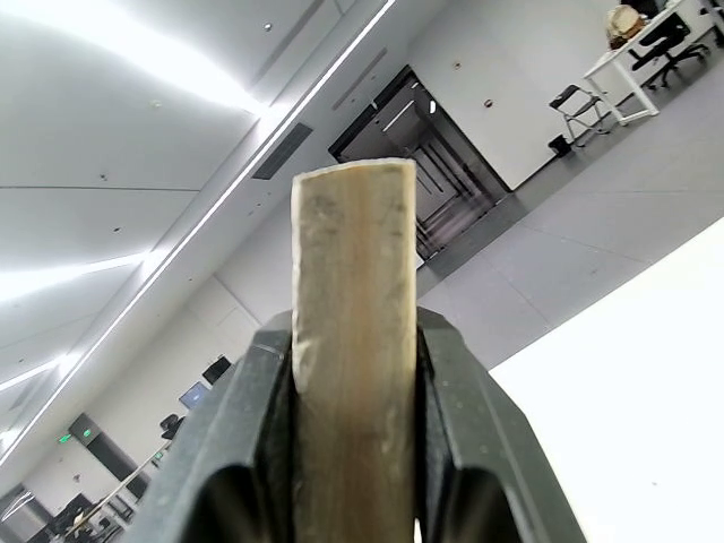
[request] Work out how far the spot at (318, 472) is from the camera's viewpoint. Use a full sentence.
[reply] In this image, the depth of the spot at (318, 472) is roughly 2.4 inches.
[request] For this image, determine the depth of the leg located at (350, 294). Use a full sentence.
[reply] The estimated depth of the leg located at (350, 294) from the camera is 2.5 inches.
[request] Say whether the spot at (369, 181) is located less than 3 inches from the camera that shot this.
[reply] yes
[request] What's the z-distance of the spot at (627, 291) from the camera? Use a full sentence.
[reply] Relative to the camera, the spot at (627, 291) sits at a depth of 15.6 inches.
[request] Tell me how far it is between the spot at (318, 472) and the leg located at (350, 294). Use a full sentence.
[reply] The estimated distance from the leg located at (350, 294) to the spot at (318, 472) is 1.2 inches.
[request] Tell me the distance between the camera and the spot at (408, 285). Use a full sentence.
[reply] Seen from the camera, the spot at (408, 285) lies at a depth of 2.6 inches.
[request] Can you measure the spot at (627, 291) to the spot at (408, 285)? Use a full sentence.
[reply] The Euclidean distance from the spot at (627, 291) to the spot at (408, 285) measures 17.5 inches.
